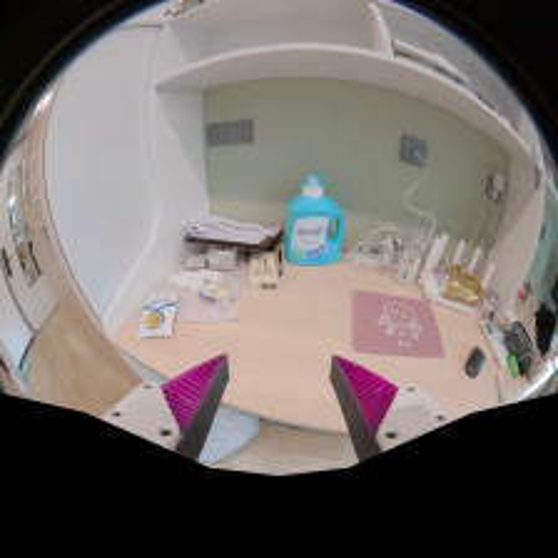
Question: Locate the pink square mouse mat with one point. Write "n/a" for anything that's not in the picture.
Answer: (394, 322)

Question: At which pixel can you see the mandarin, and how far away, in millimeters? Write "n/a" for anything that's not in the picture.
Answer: n/a

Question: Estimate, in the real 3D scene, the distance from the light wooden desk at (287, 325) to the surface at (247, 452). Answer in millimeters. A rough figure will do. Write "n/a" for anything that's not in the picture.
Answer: 813 mm

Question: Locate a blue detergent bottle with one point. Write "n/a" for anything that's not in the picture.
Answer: (312, 225)

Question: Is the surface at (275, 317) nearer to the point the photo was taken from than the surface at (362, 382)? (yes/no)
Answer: no

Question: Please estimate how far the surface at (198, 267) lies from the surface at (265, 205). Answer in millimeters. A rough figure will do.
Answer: 319 mm

